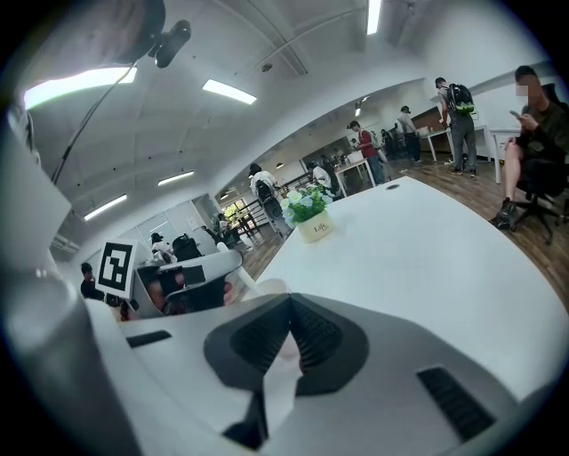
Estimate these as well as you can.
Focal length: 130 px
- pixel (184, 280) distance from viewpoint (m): 0.125
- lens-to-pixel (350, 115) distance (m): 4.058
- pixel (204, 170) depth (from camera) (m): 4.899
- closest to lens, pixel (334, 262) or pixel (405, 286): pixel (405, 286)
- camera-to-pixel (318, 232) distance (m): 0.429
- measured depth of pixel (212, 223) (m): 4.951
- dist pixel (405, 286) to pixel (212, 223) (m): 5.732
